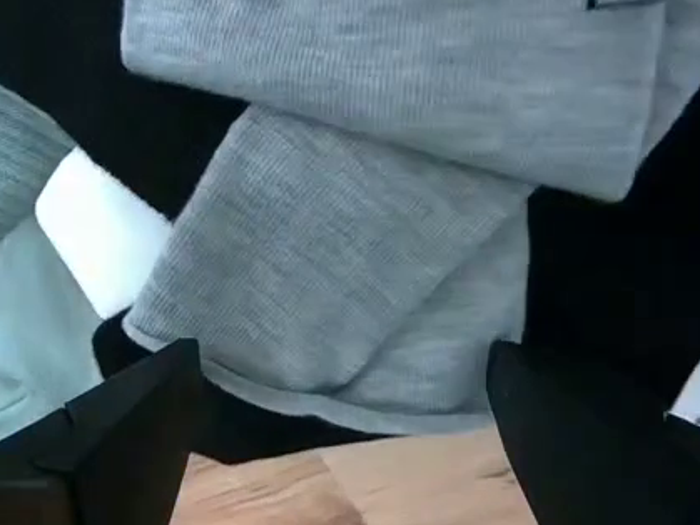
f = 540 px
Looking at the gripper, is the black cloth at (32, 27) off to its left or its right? Confirmed: left.
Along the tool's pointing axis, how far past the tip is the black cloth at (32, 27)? About 2.2 centimetres.
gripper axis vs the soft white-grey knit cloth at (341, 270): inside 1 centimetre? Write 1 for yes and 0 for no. 0
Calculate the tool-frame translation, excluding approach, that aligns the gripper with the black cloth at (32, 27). Move 6.2 centimetres left and 6.5 centimetres up.
